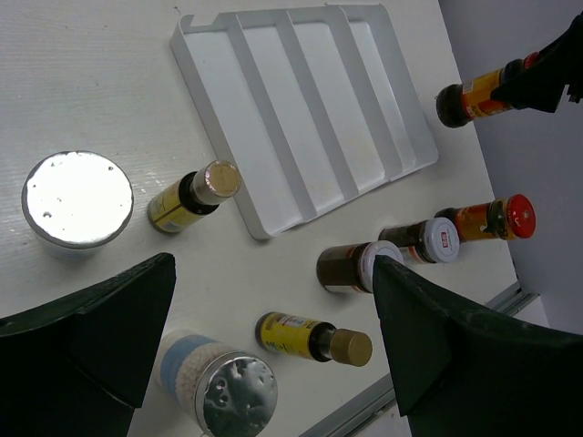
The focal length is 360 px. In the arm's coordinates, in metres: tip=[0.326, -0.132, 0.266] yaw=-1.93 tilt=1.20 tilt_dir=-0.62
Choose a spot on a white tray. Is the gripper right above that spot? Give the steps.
White tray: at (304, 96)
Where the gripper would land: (142, 287)
Offset right in the picture ~ 0.187 m
Offset up in the picture ~ 0.267 m
Picture right, in the arm's axes = (cos(yaw), sin(yaw)) = (cos(-1.93), sin(-1.93)) = (-0.352, -0.936)
Picture up, in the arm's axes = (-sin(yaw), cos(yaw)) = (0.936, -0.352)
Move = offset right * picture right + offset up * picture up = 0.187 * (-0.352, -0.936) + 0.267 * (0.936, -0.352) = (0.184, -0.269) m
Goal = tip + move = (0.326, -0.132) + (0.184, -0.269) = (0.510, -0.401) m
Distance to move = sqrt(0.184**2 + (-0.269)**2) = 0.326 m
Lined up (within 0.02 m)? 0.326 >= 0.02, so no
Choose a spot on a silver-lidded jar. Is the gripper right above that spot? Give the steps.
Silver-lidded jar: at (77, 195)
Where the gripper would land: (142, 287)
Offset right in the picture ~ -0.070 m
Offset up in the picture ~ 0.044 m
Picture right, in the arm's axes = (cos(yaw), sin(yaw)) = (cos(-1.93), sin(-1.93)) = (-0.352, -0.936)
Picture up, in the arm's axes = (-sin(yaw), cos(yaw)) = (0.936, -0.352)
Move = offset right * picture right + offset up * picture up = -0.070 * (-0.352, -0.936) + 0.044 * (0.936, -0.352) = (0.066, 0.050) m
Goal = tip + move = (0.326, -0.132) + (0.066, 0.050) = (0.392, -0.082) m
Distance to move = sqrt(0.066**2 + 0.050**2) = 0.083 m
Lined up (within 0.02 m)? 0.083 >= 0.02, so no
